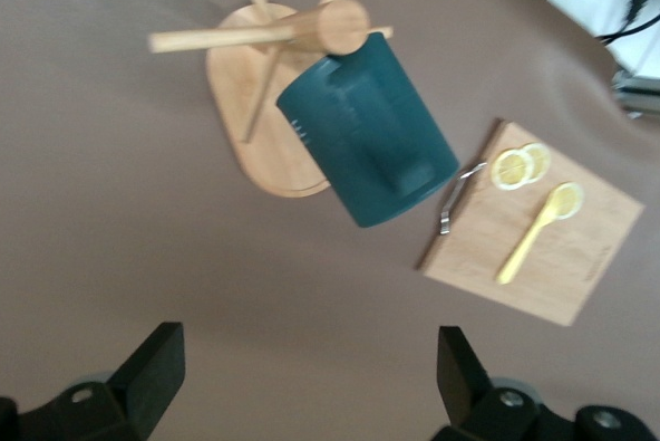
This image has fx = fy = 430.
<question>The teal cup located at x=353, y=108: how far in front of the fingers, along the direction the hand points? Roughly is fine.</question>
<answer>0.07 meters</answer>
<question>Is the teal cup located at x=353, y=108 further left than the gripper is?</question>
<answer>no</answer>
